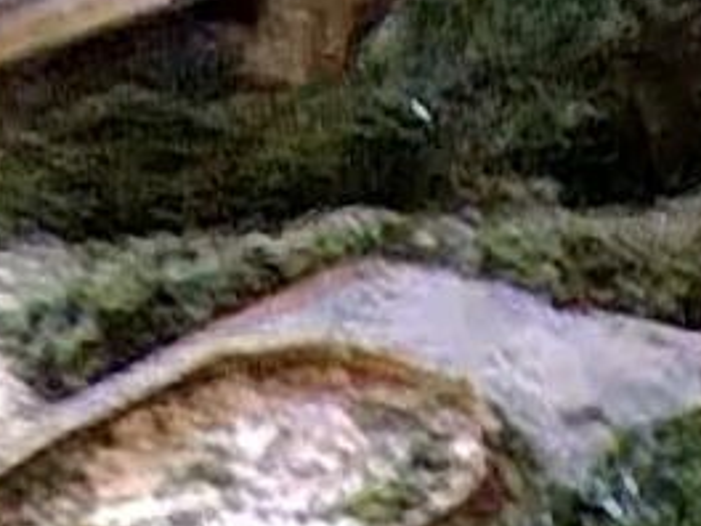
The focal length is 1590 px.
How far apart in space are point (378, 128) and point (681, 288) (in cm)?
45.4

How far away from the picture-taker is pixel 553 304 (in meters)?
1.169

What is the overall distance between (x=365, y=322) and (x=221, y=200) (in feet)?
2.061

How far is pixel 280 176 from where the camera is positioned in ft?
5.303

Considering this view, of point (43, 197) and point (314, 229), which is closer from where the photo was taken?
point (314, 229)

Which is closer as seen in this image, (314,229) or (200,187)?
(314,229)

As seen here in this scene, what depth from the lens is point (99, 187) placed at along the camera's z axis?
1573 mm

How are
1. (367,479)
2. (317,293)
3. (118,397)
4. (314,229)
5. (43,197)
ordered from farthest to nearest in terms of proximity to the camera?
(43,197), (314,229), (317,293), (118,397), (367,479)

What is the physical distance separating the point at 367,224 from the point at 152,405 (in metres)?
0.300

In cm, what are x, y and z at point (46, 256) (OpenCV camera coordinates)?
(-25.7, -0.6, 133.4)

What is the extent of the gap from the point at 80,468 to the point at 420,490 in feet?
0.641

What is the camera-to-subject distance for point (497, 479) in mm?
892

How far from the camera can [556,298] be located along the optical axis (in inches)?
46.42

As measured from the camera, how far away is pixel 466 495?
0.878 m

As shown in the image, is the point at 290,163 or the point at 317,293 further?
the point at 290,163

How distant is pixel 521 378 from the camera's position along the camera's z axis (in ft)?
3.545

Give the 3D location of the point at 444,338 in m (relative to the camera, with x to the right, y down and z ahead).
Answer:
(0.065, 0.052, 1.098)

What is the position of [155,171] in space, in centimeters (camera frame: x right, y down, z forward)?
(-19.4, -9.1, 157.4)

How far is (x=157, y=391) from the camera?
39.38 inches

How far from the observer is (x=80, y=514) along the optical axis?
2.870 feet

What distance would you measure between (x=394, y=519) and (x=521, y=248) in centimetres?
37.5

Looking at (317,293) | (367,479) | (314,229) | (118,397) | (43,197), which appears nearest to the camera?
(367,479)

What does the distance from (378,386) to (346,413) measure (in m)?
0.042
